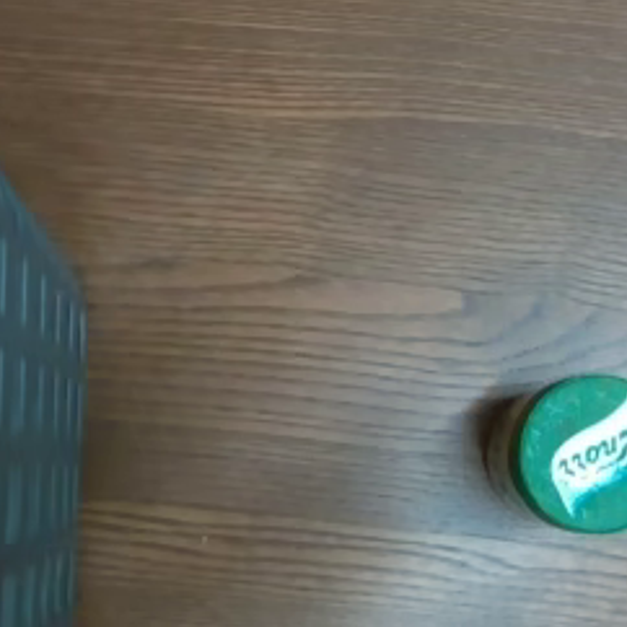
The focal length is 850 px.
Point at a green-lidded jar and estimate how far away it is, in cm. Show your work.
Location: (581, 446)
Endpoints: (582, 376), (582, 532)
Apparent size = 532 - 376 = 156 px
Real size ~ 6.2 cm
Distance = focal length * real size / apparent size = 850 * 6.2 / 156 = 33.8 cm
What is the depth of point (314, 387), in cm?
42.3
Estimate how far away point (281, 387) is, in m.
0.422
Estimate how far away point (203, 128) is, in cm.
42.7
